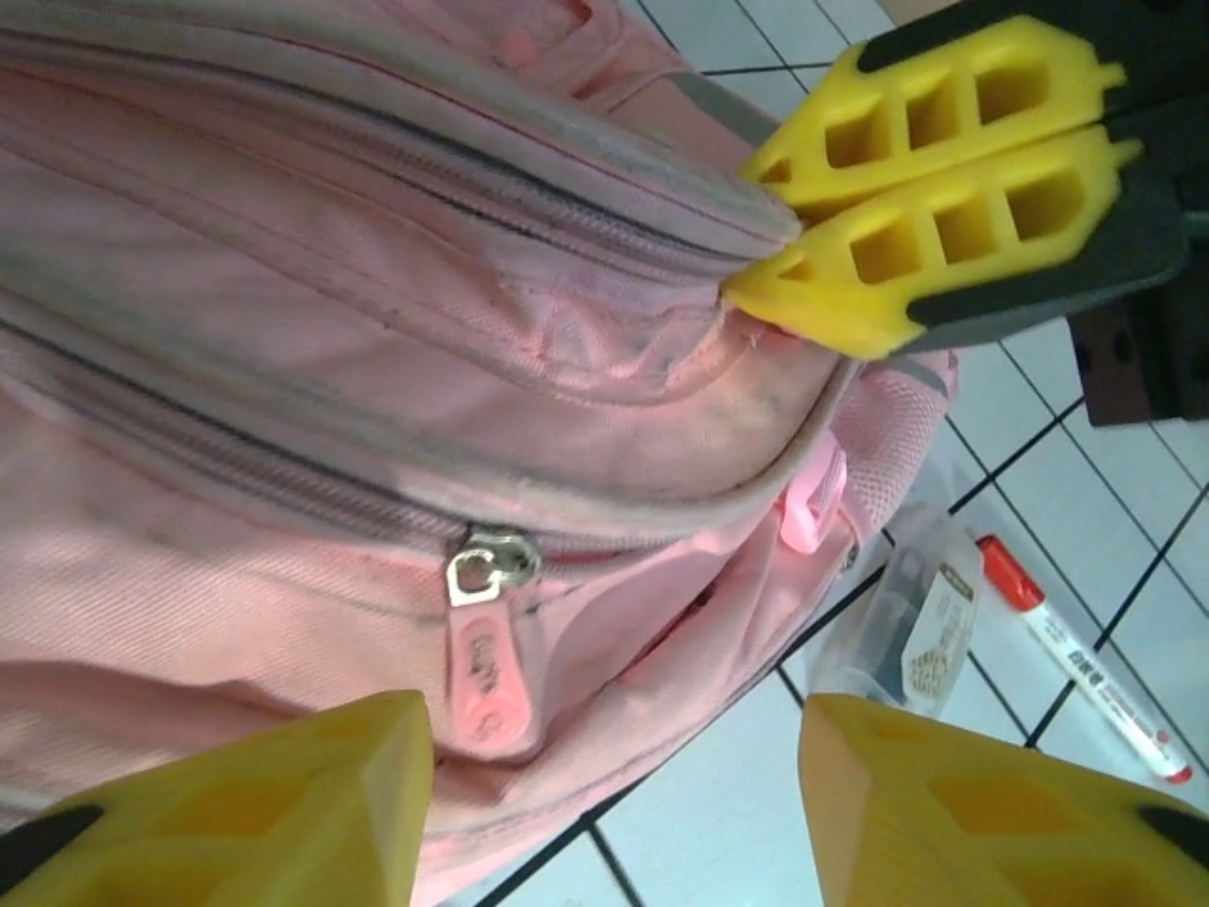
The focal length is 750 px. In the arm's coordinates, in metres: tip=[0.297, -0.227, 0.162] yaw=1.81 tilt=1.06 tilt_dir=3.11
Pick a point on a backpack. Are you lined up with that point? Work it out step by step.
Backpack: pixel (282, 244)
Going straight down, the gripper lands at: (484, 779)
Gap right in the image ~ -0.052 m
Gap up in the image ~ 0.068 m
Image right, in the arm's axes = (cos(yaw), sin(yaw)) = (cos(1.81), sin(1.81)) = (-0.237, 0.972)
Image up, in the arm's axes = (-sin(yaw), cos(yaw)) = (-0.972, -0.237)
Move = gap right * image right + gap up * image up = -0.052 * (-0.237, 0.972) + 0.068 * (-0.972, -0.237) = (-0.054, -0.067) m
New position = tip + move = (0.297, -0.227) + (-0.054, -0.067) = (0.243, -0.294) m
Length of the move = sqrt((-0.054)**2 + (-0.067)**2) = 0.086 m
Lined up (within 0.02 m)? 0.086 >= 0.02, so no
